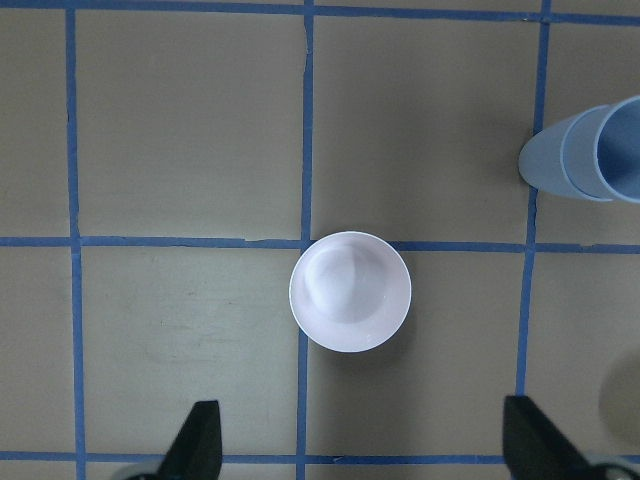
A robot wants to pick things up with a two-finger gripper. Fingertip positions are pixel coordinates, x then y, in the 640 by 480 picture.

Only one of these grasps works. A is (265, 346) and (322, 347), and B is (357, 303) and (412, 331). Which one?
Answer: B

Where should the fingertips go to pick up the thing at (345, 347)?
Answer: [[359, 299], [401, 344]]

